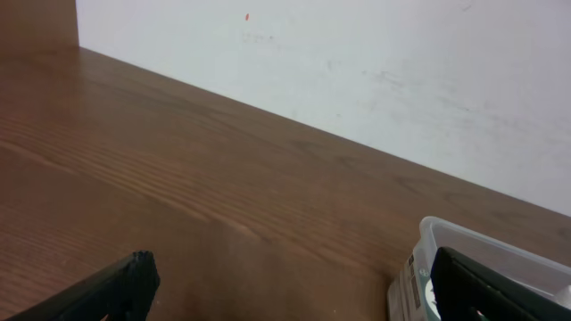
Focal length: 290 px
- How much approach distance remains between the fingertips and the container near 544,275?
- 13.4 cm
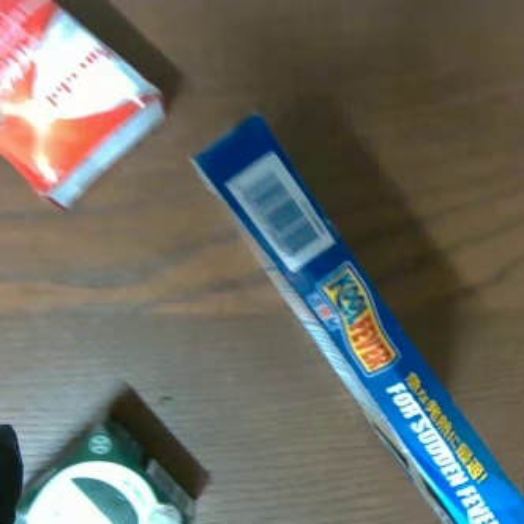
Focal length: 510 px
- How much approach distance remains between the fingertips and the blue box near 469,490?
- 4.8 cm
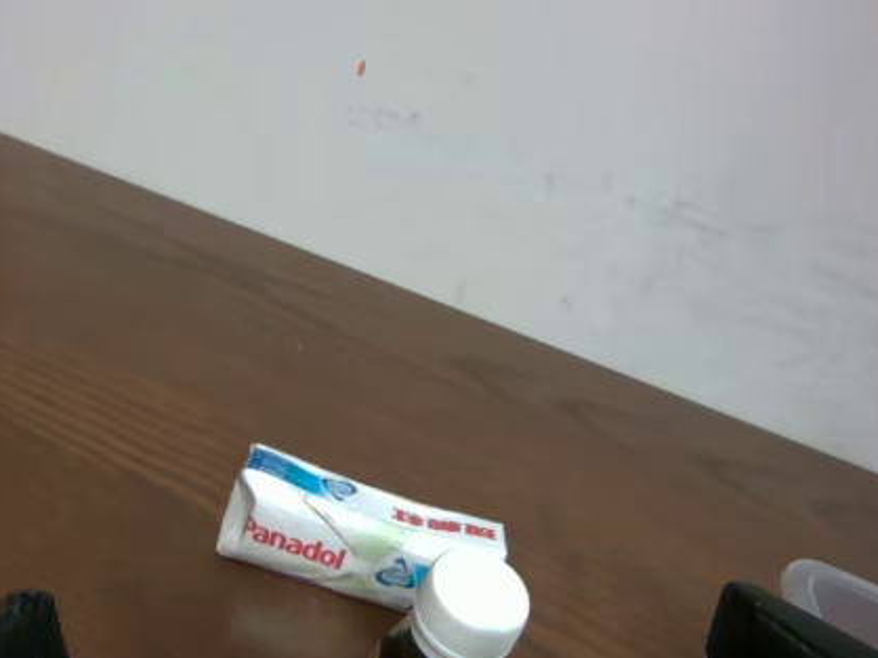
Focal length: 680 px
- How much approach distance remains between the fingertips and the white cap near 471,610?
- 6.6 cm
